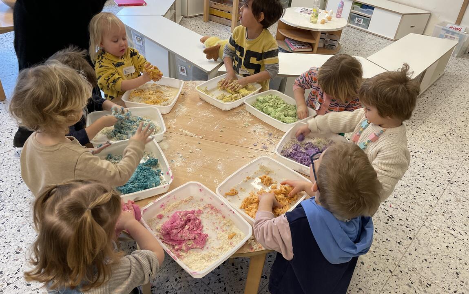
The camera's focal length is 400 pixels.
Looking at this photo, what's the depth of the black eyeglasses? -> Somewhere near 1.26 meters.
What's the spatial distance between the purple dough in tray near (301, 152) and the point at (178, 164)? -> 0.50 meters or so.
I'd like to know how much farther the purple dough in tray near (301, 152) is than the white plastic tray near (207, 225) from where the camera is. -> Roughly 0.27 meters.
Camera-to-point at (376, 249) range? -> Roughly 1.95 meters.
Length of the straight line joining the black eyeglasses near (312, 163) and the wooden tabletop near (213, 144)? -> roughly 0.49 meters
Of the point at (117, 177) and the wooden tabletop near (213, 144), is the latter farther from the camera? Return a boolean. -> True
